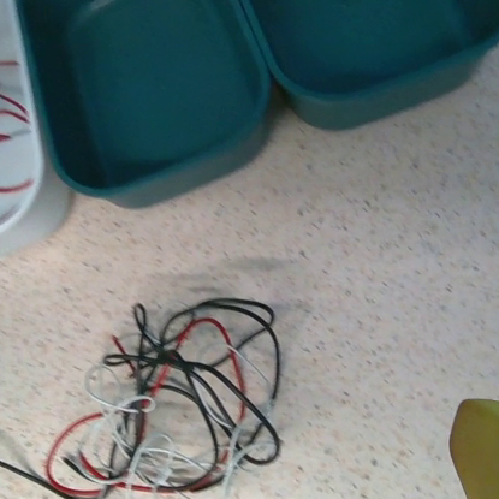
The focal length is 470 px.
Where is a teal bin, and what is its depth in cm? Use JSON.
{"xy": [152, 51], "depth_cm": 41.5}
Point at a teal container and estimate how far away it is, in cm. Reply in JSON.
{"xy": [366, 39], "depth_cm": 36.9}
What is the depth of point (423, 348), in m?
0.305
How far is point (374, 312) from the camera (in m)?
0.318
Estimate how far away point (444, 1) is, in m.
0.358
